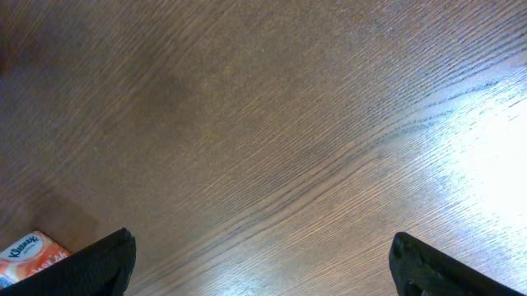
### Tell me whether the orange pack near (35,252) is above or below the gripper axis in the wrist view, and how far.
0.142 m down

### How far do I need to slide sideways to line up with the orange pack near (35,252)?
0.234 m to the left

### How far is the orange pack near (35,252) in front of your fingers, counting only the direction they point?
0.131 m

